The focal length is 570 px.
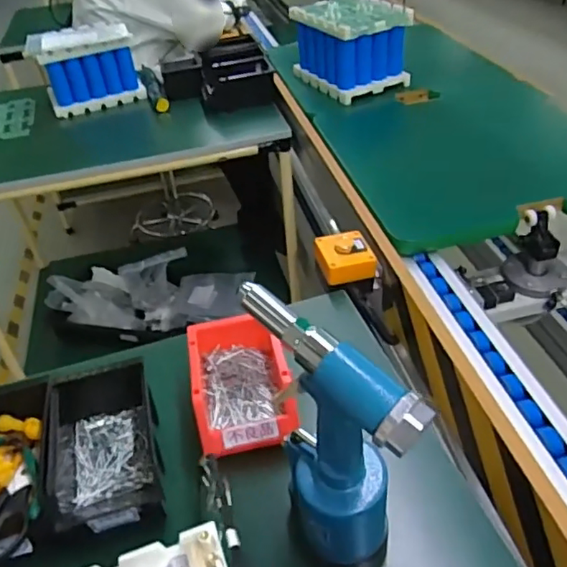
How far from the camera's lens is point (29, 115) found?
1543mm

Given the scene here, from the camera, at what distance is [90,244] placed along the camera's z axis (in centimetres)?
271.4

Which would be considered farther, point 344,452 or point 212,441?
point 212,441

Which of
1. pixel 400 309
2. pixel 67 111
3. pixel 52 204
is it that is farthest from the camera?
pixel 52 204

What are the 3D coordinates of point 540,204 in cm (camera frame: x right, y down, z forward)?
(43.0, -13.3, 94.6)

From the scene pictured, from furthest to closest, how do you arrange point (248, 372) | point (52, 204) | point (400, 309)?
point (52, 204) > point (400, 309) > point (248, 372)

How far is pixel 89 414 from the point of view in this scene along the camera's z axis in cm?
68.5

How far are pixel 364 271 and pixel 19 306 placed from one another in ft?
6.26

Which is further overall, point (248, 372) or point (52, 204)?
point (52, 204)

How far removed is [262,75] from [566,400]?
1.07m

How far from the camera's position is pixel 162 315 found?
1828 mm

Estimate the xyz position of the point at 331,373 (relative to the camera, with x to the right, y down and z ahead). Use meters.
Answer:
(0.033, 0.061, 0.385)

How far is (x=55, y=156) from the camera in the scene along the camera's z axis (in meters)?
1.46

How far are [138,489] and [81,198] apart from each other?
7.342 feet

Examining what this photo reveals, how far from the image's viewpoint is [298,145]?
1387mm

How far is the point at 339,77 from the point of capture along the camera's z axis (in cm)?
133.1

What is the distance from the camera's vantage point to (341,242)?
2.856ft

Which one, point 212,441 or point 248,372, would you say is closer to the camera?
point 212,441

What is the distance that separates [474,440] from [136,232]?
6.812 ft

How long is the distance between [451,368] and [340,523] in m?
0.29

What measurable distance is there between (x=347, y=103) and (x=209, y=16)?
776 mm

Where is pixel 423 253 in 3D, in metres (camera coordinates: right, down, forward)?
(0.221, -0.047, 0.890)

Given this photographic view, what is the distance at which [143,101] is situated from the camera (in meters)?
1.58
